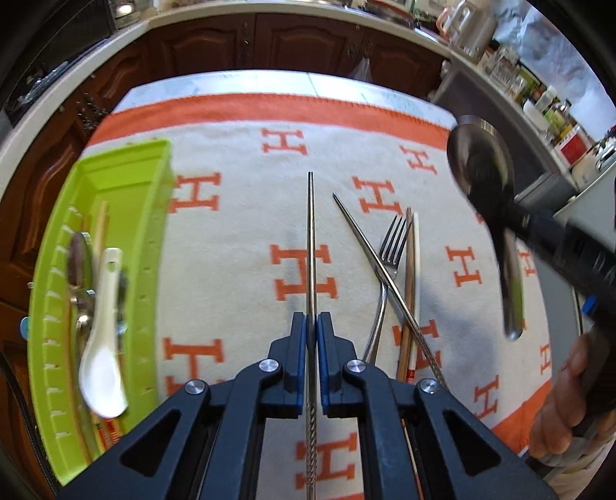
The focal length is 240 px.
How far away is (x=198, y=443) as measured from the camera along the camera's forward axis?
0.05m

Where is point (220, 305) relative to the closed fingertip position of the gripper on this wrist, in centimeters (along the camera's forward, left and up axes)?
(3.0, 6.2, 0.2)

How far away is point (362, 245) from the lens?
199 millimetres

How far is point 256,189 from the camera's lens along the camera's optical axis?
0.20 m

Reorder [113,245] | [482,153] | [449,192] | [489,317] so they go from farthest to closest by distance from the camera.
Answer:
[449,192]
[489,317]
[113,245]
[482,153]

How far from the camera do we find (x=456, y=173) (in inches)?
4.50

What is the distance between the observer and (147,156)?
160 millimetres

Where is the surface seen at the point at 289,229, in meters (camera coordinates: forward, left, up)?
(0.193, 0.014, 0.026)

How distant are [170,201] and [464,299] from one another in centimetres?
29.6

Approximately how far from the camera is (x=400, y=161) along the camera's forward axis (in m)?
0.26

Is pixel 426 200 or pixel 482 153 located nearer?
pixel 482 153

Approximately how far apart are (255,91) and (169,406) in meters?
0.37

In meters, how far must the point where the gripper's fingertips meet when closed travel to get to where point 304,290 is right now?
0.05

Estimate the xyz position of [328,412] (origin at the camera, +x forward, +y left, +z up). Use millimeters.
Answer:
(67, -7, -51)

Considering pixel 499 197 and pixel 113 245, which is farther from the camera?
pixel 113 245

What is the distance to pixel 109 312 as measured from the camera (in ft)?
0.41

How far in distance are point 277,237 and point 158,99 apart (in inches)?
12.43

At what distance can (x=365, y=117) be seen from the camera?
28.2 centimetres

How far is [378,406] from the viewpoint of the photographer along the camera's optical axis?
0.06 meters

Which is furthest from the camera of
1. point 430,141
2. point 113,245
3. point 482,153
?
point 430,141

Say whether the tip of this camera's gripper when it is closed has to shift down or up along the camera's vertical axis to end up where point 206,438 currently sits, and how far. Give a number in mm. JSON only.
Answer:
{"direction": "down", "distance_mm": 22}

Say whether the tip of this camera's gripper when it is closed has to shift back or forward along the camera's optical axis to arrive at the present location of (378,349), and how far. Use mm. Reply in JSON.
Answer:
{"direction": "forward", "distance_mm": 37}

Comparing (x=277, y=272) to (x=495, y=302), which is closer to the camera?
(x=277, y=272)

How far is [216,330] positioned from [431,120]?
469 millimetres

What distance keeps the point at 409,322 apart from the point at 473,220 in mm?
181

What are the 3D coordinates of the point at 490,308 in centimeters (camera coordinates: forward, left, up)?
(20.2, -20.5, -5.3)

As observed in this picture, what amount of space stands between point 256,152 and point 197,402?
0.23m
